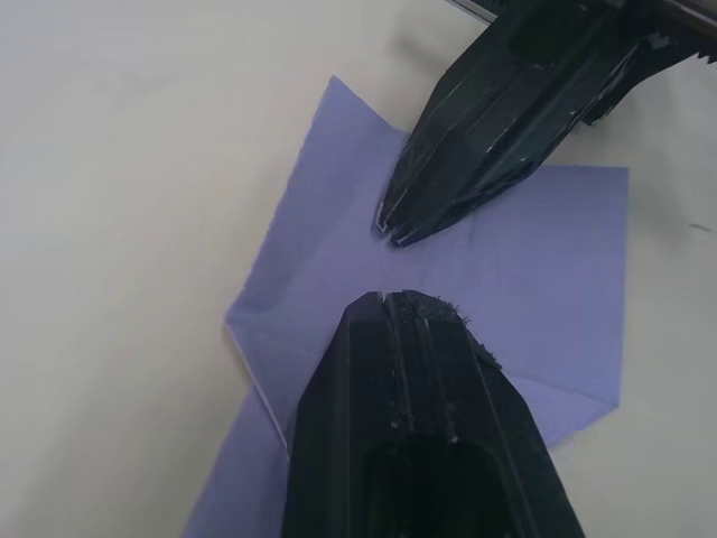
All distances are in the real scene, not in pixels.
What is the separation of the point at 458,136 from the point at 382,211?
0.96 inches

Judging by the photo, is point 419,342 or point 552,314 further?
point 552,314

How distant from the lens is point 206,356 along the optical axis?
87 millimetres

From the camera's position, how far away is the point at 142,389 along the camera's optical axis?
0.08m

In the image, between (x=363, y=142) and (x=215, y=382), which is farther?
(x=363, y=142)

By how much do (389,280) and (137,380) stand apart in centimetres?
5.6

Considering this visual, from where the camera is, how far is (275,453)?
7.7cm

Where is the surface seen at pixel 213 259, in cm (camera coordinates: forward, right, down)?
(9.9, -3.3, -0.2)

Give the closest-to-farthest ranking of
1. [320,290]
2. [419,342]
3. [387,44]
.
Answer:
[419,342], [320,290], [387,44]

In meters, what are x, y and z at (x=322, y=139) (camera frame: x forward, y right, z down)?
(0.117, -0.010, -0.034)

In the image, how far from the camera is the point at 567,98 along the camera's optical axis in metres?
0.10

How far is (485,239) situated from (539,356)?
0.102ft

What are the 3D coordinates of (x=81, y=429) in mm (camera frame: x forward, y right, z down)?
(81, -51, 30)

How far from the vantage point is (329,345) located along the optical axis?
0.08 meters

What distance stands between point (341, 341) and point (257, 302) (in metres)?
0.03

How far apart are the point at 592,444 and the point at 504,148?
0.07 m

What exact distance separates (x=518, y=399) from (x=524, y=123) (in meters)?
0.06

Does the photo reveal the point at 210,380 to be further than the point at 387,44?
No

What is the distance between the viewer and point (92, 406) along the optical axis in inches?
3.25

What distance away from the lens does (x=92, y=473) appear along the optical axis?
0.08 meters

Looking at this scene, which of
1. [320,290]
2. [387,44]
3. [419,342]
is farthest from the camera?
[387,44]

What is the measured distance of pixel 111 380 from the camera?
8.5cm

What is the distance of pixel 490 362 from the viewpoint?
0.07 m
